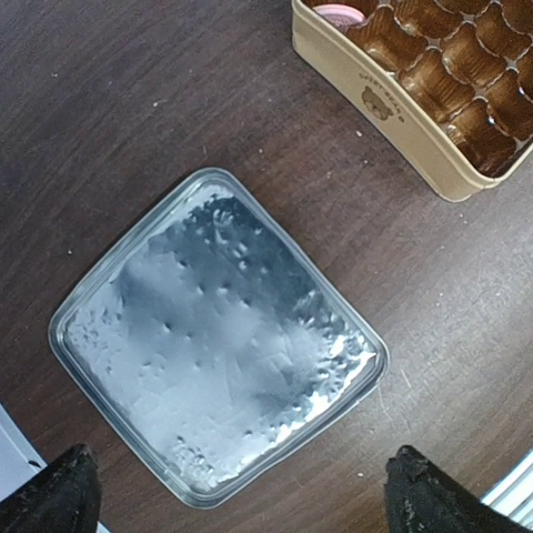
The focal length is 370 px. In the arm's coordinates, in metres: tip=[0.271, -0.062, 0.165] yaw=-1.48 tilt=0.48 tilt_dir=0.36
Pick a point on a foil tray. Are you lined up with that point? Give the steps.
Foil tray: pixel (204, 335)
Going straight down, the gripper lands at: (273, 365)
Error right in the picture ≈ -0.047 m
Error up in the picture ≈ 0.019 m
Picture right, in the arm's axes = (cos(yaw), sin(yaw)) = (cos(-1.48), sin(-1.48)) = (0.091, -0.996)
Picture up, in the arm's axes = (-sin(yaw), cos(yaw)) = (0.996, 0.091)
Move = error right · picture right + error up · picture up = -0.047 · (0.091, -0.996) + 0.019 · (0.996, 0.091) = (0.015, 0.049) m
Target = tip + move = (0.271, -0.062) + (0.015, 0.049) = (0.286, -0.013) m
Distance to move = √(0.015² + 0.049²) = 0.051 m
Lined up (within 0.02 m)? 0.051 ≥ 0.02, so no
